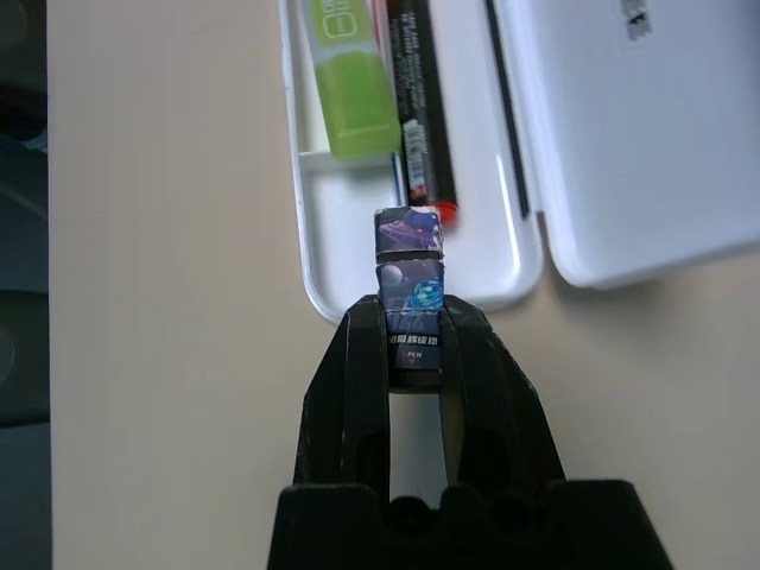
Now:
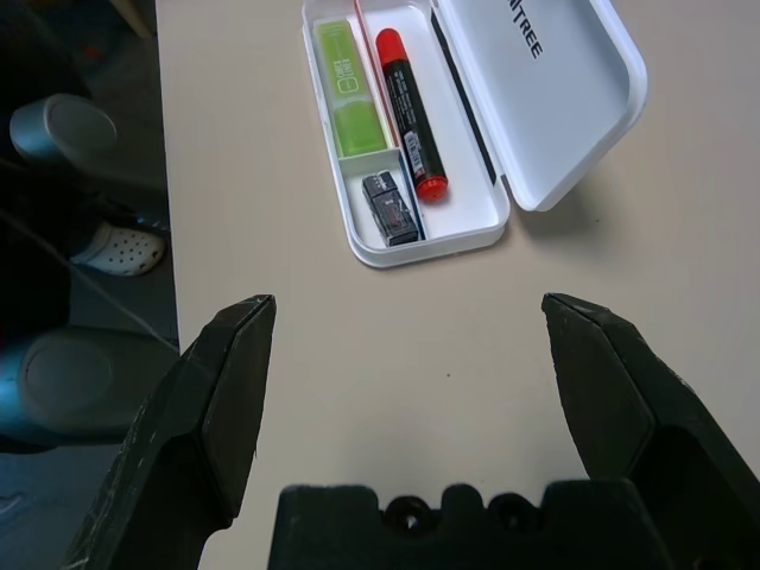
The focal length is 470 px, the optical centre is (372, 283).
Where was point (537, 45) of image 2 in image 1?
[641, 18]
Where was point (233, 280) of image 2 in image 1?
[131, 324]
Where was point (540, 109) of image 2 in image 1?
[622, 133]
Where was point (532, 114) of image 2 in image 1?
[606, 135]
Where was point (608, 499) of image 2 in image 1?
on the gripper
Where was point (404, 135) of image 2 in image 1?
[404, 125]
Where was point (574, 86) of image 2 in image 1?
[696, 118]
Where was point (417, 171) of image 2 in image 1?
[415, 188]
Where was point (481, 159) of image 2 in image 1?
[511, 179]
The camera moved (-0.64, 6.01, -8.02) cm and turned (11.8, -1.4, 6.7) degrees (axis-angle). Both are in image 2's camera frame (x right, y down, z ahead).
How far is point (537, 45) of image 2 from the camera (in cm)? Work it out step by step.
Match in image 1: (641, 18)
Lens distortion: small
With the camera's turn undone = (641, 18) rotated by (-11.8, 1.4, -6.7) degrees = (606, 104)
Disparity in x = 606 − 537 = 69 px
Pixels from centre = 606 − 372 = 234 px
Depth = (focal length × move right − pixels from centre × move ahead) / disparity = (470 × (-0.64) − 234 × (-8.02)) / 69 = (-300.8 − (-1876.68)) / 69 = 1575.88 / 69 = 22.8 cm
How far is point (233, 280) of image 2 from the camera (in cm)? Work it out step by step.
Match in image 1: (131, 324)
Lens distortion: small
With the camera's turn undone = (131, 324) rotated by (-11.8, 1.4, -6.7) degrees = (147, 452)
Disparity in y = 452 − 280 = 172 px
Pixels from centre = 452 − 283 = 169 px
Depth = (focal length × move down − pixels from centre × move ahead) / disparity = (470 × 6.01 − 169 × (-8.02)) / 172 = (2824.7 − (-1355.38)) / 172 = 4180.08 / 172 = 24.3 cm
